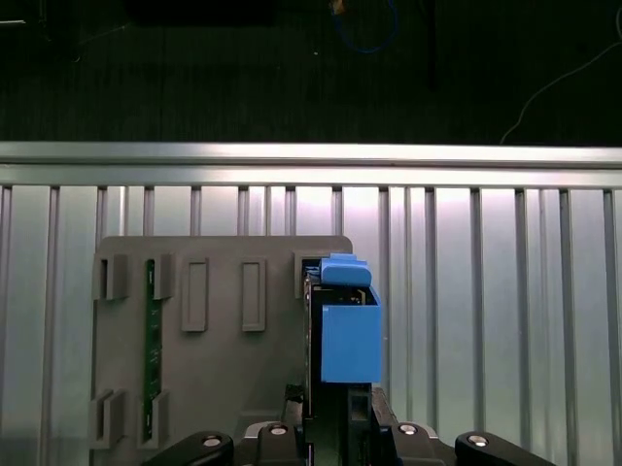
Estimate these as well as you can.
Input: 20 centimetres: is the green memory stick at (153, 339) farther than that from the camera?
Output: Yes
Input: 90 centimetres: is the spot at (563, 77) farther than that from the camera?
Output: Yes
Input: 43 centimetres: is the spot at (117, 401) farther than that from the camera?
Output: No
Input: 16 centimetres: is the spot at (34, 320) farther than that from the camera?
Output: Yes
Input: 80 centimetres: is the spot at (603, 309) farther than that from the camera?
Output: No
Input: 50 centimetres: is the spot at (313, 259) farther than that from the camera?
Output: No
